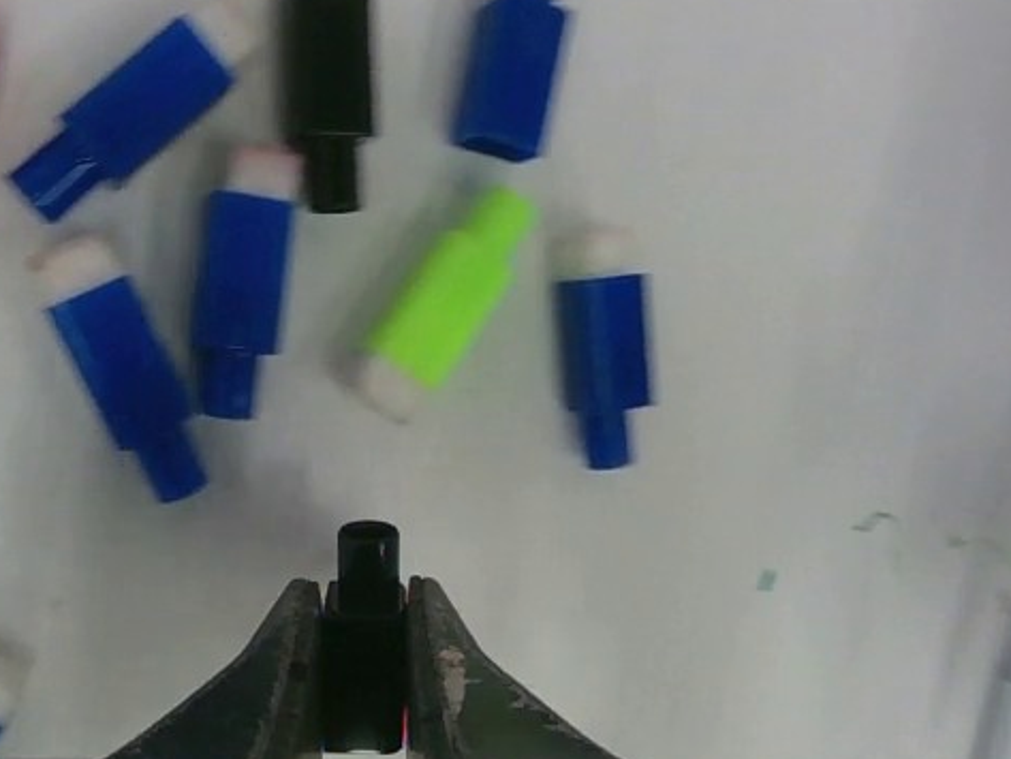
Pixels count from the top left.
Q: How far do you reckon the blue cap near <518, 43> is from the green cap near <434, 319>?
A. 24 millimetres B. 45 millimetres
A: B
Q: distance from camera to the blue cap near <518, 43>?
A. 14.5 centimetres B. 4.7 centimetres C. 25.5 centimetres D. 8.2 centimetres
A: A
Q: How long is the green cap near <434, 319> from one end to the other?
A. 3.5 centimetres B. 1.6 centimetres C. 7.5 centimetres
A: A
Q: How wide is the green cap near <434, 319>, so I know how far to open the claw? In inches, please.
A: 0.5 inches
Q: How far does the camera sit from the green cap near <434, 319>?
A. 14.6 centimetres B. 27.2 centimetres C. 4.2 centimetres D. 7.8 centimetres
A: A
